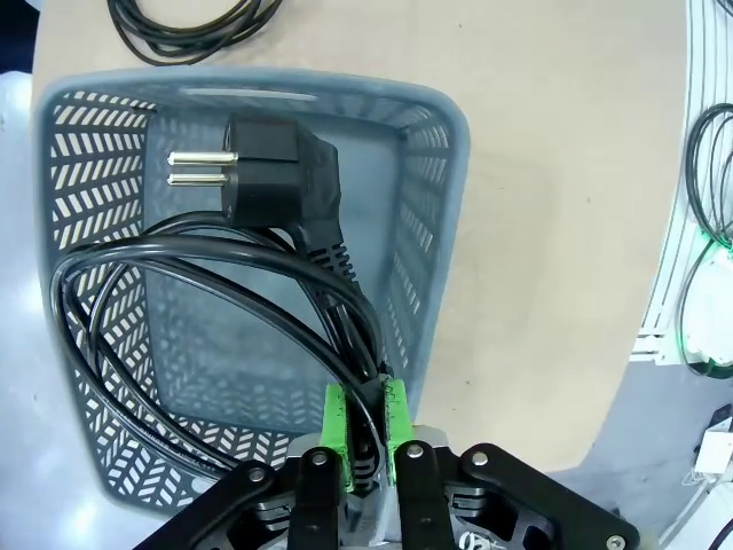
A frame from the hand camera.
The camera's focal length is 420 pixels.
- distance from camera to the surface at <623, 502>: 175.7 cm.
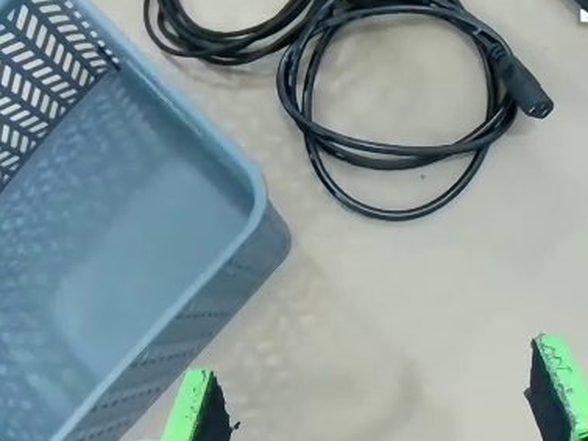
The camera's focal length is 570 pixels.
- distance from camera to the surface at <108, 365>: 37.4 cm.
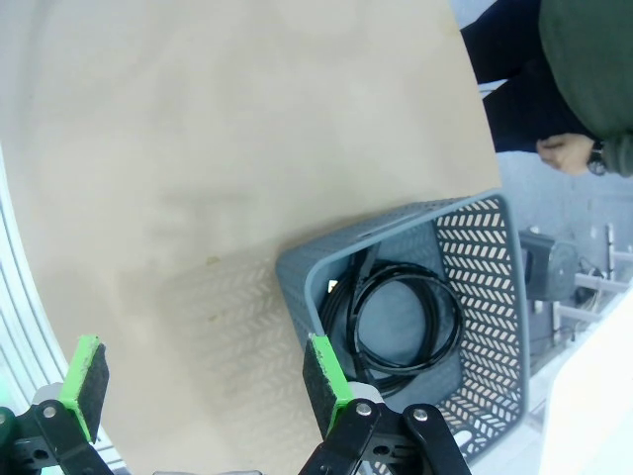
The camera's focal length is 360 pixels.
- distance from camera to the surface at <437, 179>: 42.8 cm.
